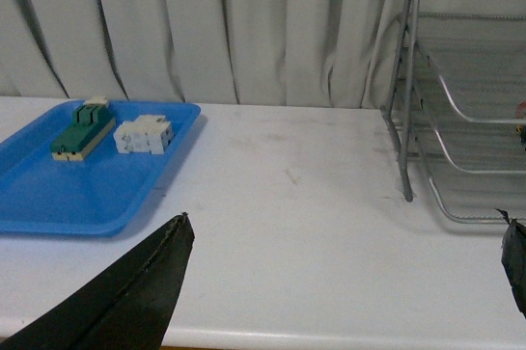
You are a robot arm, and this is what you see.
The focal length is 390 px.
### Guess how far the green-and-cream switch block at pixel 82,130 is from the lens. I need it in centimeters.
~61.5 cm

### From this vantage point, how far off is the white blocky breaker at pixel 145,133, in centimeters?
~59.6 cm

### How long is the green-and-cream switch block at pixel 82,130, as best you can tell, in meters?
~0.125 m

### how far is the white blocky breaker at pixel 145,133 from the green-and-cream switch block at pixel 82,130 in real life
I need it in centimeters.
~11.2 cm

